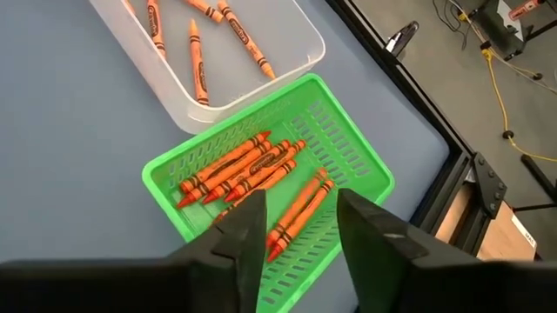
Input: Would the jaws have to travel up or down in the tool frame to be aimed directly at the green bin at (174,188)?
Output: down
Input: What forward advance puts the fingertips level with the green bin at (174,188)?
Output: approx. 8.7 centimeters
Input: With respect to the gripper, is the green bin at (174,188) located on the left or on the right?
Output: left
